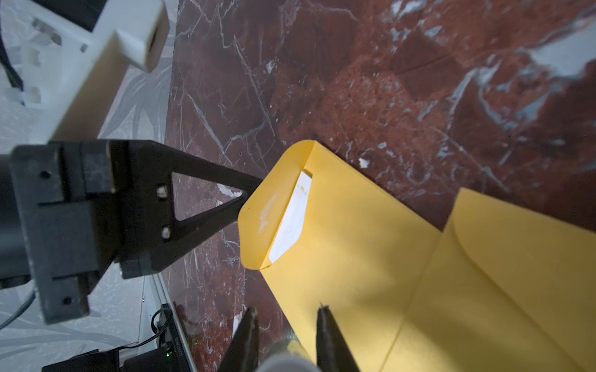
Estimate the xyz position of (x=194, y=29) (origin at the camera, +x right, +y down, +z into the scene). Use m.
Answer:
(-0.163, -0.230, 0.356)

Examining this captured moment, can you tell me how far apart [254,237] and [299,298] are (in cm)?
5.0

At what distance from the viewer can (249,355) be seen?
0.068 metres

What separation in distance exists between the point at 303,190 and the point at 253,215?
3.8 cm

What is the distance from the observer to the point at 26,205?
7.5 cm

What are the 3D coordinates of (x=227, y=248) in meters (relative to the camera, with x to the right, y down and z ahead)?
(-0.075, 0.062, 0.244)

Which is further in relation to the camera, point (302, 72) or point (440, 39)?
point (302, 72)

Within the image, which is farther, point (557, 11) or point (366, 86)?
point (366, 86)

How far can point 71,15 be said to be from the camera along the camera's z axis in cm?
9.7

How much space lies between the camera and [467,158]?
0.310ft

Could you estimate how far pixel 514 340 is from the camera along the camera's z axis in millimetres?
79

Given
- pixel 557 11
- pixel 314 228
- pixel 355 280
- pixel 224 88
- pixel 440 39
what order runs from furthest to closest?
1. pixel 224 88
2. pixel 314 228
3. pixel 355 280
4. pixel 440 39
5. pixel 557 11

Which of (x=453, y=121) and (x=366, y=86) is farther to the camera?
(x=366, y=86)

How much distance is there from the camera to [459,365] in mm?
89

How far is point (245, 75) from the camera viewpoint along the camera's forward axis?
0.229 m

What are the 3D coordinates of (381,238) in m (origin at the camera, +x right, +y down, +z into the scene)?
(0.040, 0.024, 0.116)

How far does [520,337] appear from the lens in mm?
78

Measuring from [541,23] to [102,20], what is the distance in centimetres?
17.1

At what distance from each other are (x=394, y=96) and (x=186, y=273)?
34.7 centimetres

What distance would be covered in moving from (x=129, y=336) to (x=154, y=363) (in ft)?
1.272

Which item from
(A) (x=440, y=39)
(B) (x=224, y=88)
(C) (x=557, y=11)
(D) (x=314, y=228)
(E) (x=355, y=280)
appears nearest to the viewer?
(C) (x=557, y=11)

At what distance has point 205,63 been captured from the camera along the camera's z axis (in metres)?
0.314

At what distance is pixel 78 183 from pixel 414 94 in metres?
0.143
